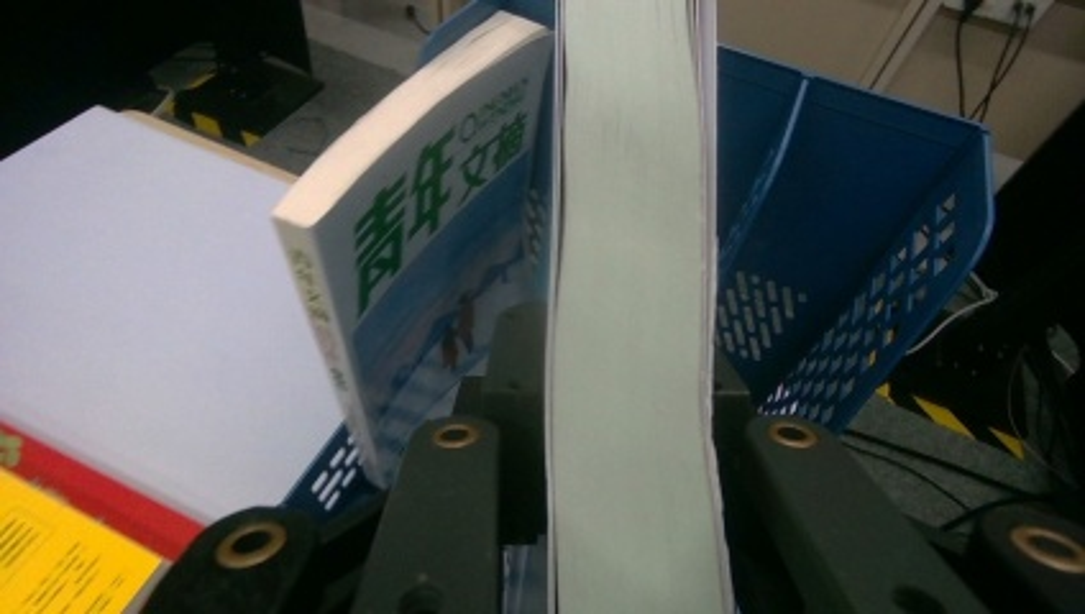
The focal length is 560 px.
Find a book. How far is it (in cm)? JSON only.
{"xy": [638, 546], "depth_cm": 6.9}
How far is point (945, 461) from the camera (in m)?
1.174
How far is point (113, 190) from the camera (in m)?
0.542
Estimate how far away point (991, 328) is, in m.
1.204
